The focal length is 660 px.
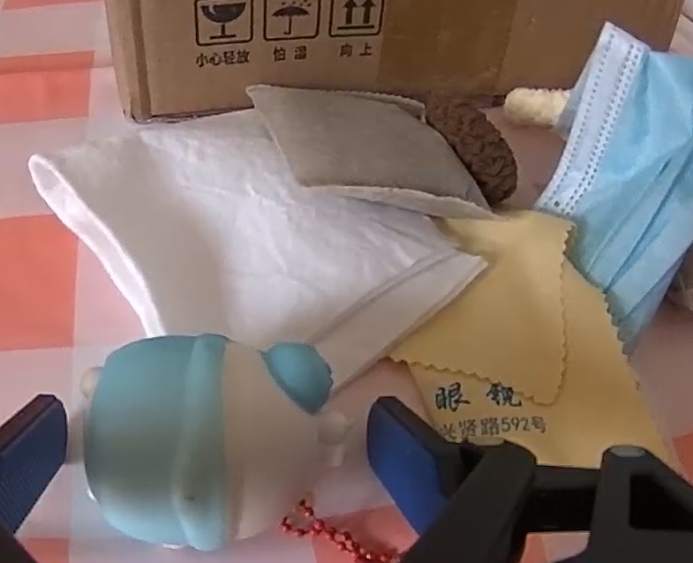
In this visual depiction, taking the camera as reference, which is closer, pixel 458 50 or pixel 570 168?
pixel 570 168

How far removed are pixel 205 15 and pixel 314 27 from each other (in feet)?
0.126

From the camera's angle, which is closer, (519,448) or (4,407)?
(519,448)

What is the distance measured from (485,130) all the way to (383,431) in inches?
4.39

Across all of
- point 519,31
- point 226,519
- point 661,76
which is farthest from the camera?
point 519,31

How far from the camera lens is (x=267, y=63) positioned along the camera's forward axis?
0.727 feet

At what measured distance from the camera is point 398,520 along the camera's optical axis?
0.145 meters

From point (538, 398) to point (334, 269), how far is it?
0.214 feet

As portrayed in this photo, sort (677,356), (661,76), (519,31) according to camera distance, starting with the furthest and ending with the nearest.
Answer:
(519,31)
(677,356)
(661,76)

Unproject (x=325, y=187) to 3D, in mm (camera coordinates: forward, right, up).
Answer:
(167, -5, 24)

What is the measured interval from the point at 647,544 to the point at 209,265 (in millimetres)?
134

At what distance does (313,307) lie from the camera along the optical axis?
0.172m

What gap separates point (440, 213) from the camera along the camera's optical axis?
194mm

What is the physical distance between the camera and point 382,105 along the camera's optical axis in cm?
21.3

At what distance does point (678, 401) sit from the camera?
18.0 cm

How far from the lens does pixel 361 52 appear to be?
22.9 cm

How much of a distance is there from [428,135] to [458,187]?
2.0 cm

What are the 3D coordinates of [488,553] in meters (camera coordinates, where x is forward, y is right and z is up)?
(0.070, 0.017, -0.031)

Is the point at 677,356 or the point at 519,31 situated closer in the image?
the point at 677,356

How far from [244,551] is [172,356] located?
2.04 inches

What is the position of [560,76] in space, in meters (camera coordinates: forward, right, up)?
(0.263, 0.094, 0.085)

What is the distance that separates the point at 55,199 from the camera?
6.80 inches

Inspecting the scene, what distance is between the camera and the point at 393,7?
0.218 meters
